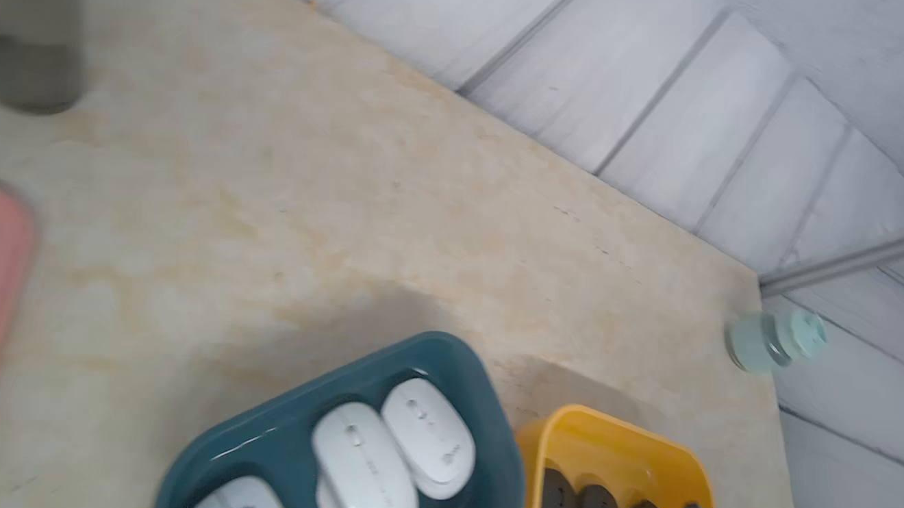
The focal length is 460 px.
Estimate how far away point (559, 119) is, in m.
0.613
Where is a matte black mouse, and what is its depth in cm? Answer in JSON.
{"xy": [559, 497], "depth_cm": 43.3}
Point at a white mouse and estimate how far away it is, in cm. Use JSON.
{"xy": [368, 502], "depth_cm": 33.4}
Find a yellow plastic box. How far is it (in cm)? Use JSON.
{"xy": [583, 442], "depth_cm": 49.0}
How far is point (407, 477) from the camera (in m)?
0.358
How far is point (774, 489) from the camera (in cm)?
65.8
